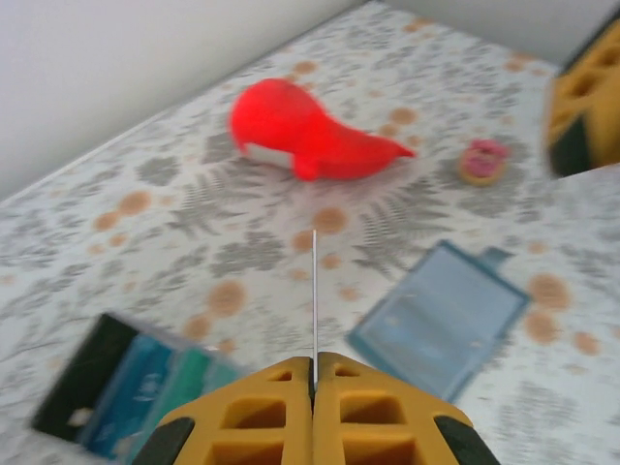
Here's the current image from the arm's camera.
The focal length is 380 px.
**Determine whether the spot at pixel (x=175, y=93) is positioned at a distance of less than 500 mm from the camera. (yes/no)**
No.

**Determine whether the spot at pixel (x=529, y=358) is positioned at a distance of less than 160 mm from the camera. (yes/no)**
No.

**Determine whether the spot at pixel (x=473, y=178) is positioned at a distance of less than 800 mm from the camera. (yes/no)**
Yes.

**Determine whether the spot at pixel (x=228, y=338) is positioned at a distance of less than 160 mm from the camera. (yes/no)**
No.

